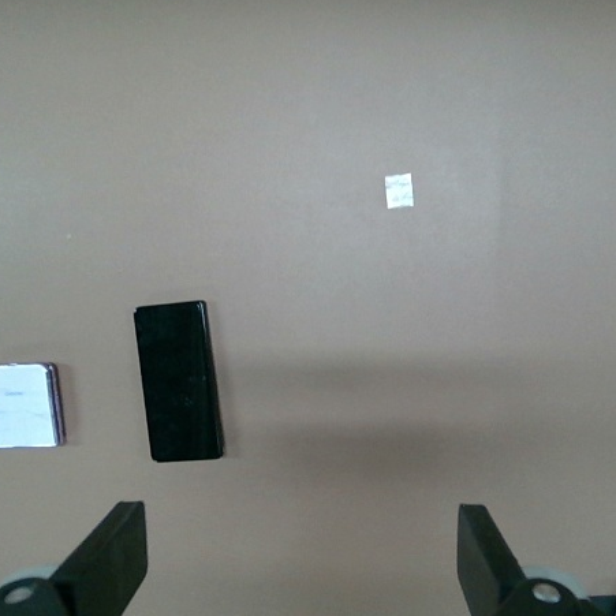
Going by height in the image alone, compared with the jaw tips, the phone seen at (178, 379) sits higher.
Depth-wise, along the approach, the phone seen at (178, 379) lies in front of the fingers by 35.5 cm.
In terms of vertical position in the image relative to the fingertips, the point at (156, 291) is further up.
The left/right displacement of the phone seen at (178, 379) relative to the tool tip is 14.6 cm to the left.
